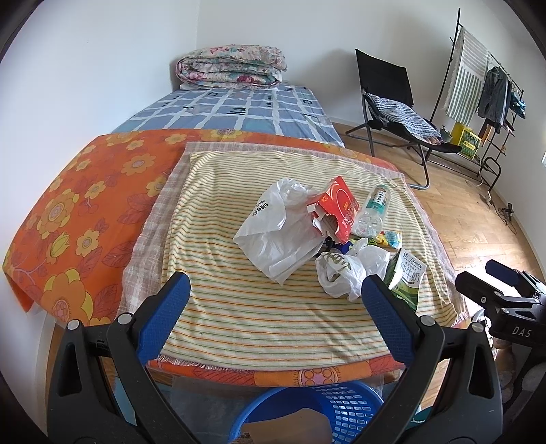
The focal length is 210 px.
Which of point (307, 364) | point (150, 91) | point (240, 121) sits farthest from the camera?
point (150, 91)

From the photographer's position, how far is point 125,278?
0.239 metres

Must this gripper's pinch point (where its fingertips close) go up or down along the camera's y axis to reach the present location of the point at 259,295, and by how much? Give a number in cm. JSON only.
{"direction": "down", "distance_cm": 7.4}

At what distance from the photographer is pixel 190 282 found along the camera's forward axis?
0.264m

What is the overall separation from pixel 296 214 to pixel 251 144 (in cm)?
28.9

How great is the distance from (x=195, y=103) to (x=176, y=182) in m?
0.735

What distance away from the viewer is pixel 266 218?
12.42 inches

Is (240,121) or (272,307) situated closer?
(272,307)

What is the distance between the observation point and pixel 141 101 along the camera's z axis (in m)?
0.849

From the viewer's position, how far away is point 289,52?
136.6 centimetres

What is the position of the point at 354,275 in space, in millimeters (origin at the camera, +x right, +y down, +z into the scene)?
(98, 74, 237)

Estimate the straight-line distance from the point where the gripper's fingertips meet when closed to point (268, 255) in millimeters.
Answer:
167

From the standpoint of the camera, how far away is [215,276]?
277mm

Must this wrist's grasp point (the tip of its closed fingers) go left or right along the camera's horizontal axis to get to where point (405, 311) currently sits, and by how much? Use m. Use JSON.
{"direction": "right", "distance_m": 0.058}

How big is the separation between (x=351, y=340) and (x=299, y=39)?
1.928 meters

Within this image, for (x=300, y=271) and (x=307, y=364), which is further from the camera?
(x=300, y=271)

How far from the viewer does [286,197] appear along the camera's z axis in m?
0.346

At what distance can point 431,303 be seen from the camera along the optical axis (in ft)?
0.929

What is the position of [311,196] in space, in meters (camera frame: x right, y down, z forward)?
(0.063, -0.030, 0.347)

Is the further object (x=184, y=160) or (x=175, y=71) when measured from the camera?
(x=175, y=71)

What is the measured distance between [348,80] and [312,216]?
1782mm

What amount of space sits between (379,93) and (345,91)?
40.6 cm

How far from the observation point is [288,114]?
0.883 meters

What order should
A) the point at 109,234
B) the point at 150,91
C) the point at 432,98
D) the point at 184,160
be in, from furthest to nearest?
the point at 432,98
the point at 150,91
the point at 184,160
the point at 109,234

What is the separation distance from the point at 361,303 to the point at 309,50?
185.5 centimetres

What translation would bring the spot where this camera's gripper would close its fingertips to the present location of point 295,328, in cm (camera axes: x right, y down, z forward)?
(2.8, 11.3, 11.4)

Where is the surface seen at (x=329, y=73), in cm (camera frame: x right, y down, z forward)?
(48.4, -122.5, 147.1)
